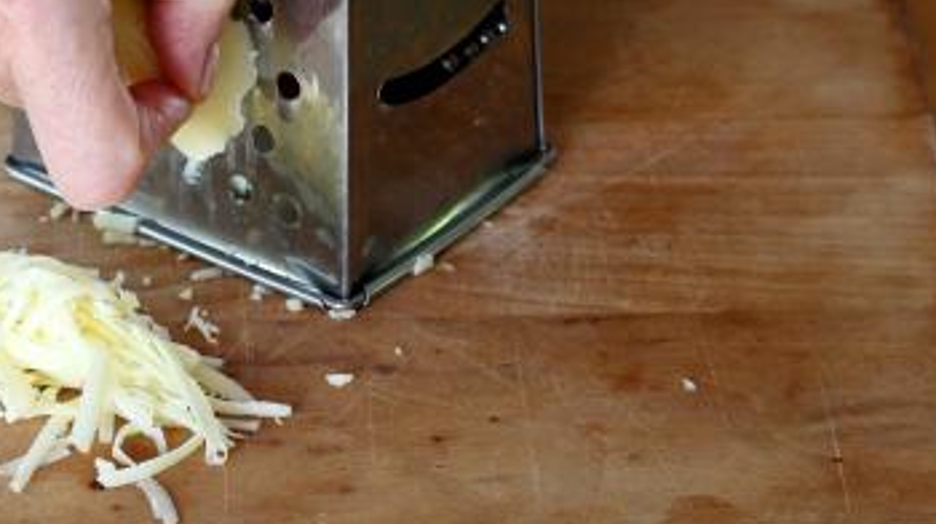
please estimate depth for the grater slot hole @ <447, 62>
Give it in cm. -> Maybe 89.2 cm.
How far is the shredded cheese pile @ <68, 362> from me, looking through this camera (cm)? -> Roughly 84.9 cm from the viewpoint.
